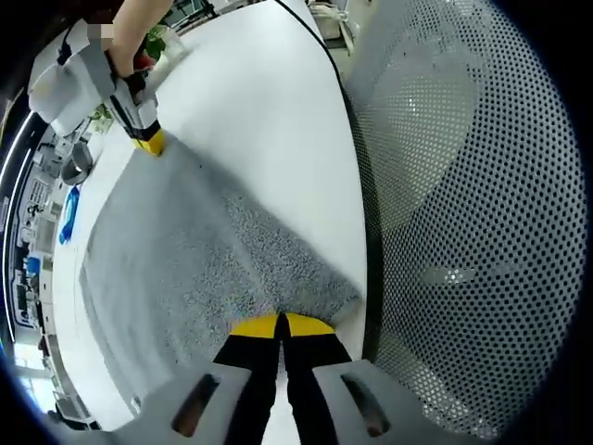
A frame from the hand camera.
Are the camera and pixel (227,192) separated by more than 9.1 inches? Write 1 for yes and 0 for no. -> 0
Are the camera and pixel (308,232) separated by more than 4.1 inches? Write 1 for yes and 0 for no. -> 1
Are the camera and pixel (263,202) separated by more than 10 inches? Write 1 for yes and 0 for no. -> 0
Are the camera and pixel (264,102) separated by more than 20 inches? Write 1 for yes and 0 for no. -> 0
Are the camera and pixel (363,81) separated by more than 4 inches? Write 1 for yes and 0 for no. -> 1
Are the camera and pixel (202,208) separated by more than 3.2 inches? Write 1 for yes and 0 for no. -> 1
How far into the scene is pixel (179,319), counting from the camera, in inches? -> 5.2
